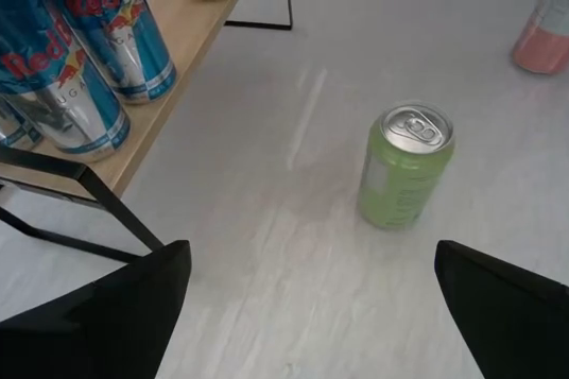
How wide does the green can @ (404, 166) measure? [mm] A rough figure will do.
66
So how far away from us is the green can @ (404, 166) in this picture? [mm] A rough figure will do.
261
